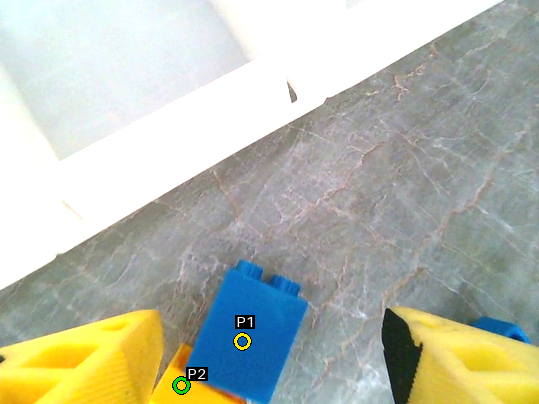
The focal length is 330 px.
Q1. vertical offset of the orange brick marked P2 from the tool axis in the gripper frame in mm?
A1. down 32 millimeters

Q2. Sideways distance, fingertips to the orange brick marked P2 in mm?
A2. left 30 millimeters

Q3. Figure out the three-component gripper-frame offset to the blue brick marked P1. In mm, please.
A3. left 9 millimeters, down 22 millimeters and forward 13 millimeters

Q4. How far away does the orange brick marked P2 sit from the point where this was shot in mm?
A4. 111 millimeters

